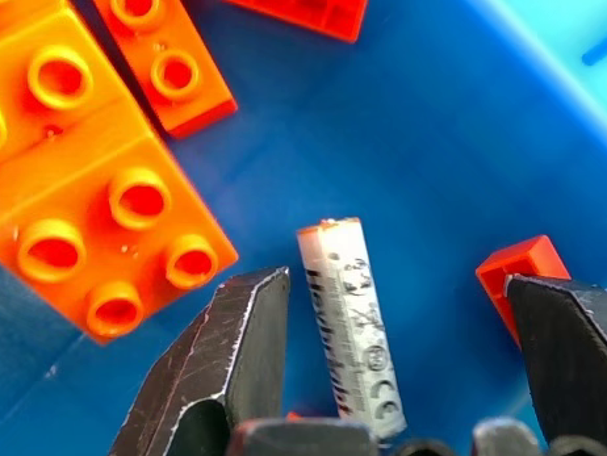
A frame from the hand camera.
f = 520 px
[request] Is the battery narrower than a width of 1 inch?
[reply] Yep.
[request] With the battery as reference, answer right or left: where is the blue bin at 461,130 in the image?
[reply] right
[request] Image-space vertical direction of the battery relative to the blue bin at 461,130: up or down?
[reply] down
